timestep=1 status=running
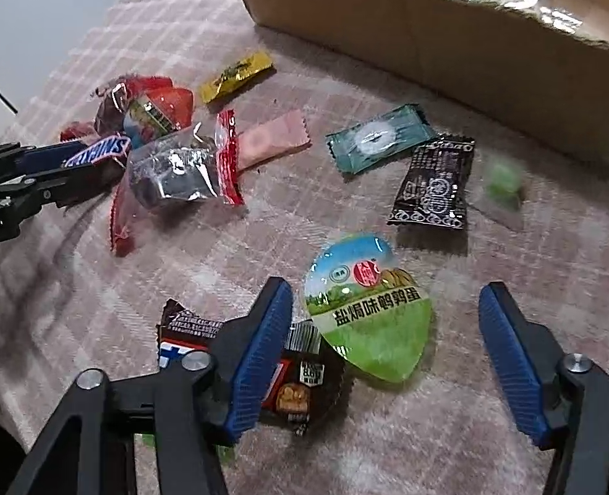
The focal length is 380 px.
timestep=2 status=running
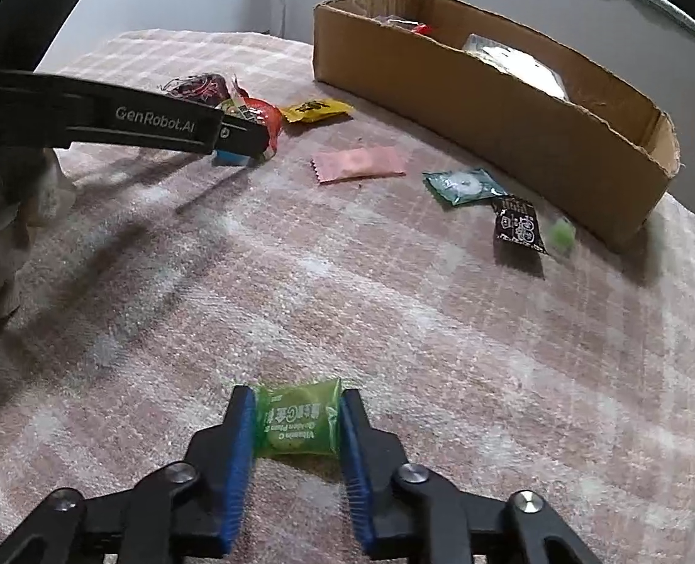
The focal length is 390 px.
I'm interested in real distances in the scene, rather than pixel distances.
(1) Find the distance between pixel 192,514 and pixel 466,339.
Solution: That's roughly 0.118 metres.
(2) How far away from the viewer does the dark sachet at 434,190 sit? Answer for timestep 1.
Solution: I'd say 0.138 metres.
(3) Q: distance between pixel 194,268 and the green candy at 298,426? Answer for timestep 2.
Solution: That's roughly 0.082 metres.
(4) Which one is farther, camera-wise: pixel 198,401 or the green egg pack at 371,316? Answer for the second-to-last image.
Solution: Looks like the green egg pack at 371,316.
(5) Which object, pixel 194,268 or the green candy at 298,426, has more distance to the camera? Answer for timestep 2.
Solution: Looks like pixel 194,268.
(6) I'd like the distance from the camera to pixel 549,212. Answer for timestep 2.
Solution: Pixel 549,212 sits about 0.205 metres away.
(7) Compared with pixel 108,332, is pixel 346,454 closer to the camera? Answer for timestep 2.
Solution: Yes
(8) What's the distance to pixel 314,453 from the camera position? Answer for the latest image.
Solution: The depth is 0.113 metres.
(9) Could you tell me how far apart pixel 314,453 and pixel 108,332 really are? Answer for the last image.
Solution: Just about 0.093 metres.
